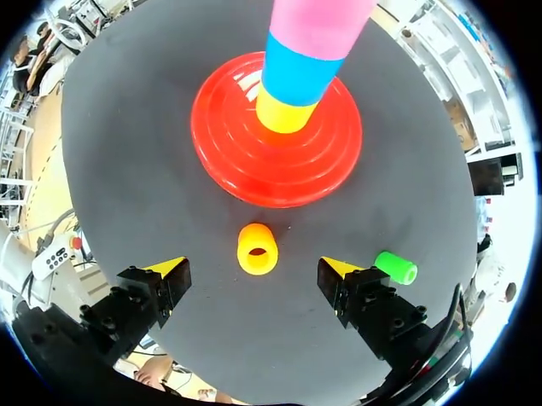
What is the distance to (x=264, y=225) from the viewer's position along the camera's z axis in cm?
16.7

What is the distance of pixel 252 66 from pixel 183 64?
96 mm

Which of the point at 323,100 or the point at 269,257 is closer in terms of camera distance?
the point at 269,257

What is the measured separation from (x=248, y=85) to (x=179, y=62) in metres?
0.115

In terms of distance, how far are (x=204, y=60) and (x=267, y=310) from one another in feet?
0.978

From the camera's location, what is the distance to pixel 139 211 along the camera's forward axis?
15.3cm

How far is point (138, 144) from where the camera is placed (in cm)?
15.1

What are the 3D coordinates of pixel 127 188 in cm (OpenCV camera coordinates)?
(-15.6, -1.4, 15.1)

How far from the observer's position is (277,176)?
0.474 feet

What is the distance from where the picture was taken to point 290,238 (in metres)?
0.171

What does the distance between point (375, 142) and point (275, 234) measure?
158 millimetres

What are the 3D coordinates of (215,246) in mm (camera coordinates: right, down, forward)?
(-52, 42, 163)

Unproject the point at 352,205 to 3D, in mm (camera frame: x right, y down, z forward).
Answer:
(87, 4, 177)

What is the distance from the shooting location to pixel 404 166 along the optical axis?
186mm

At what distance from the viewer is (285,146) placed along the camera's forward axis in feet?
0.474

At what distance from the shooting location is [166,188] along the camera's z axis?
0.156 metres

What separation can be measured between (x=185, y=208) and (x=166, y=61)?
0.197 meters

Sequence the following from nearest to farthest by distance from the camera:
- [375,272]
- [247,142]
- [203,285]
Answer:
[375,272]
[247,142]
[203,285]

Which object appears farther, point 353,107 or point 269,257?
point 353,107

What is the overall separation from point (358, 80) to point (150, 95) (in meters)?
0.264

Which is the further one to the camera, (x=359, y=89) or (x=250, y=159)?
(x=359, y=89)

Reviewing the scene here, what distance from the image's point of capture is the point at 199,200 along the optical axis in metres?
0.160

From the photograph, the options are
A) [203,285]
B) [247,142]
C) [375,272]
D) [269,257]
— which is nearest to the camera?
[375,272]
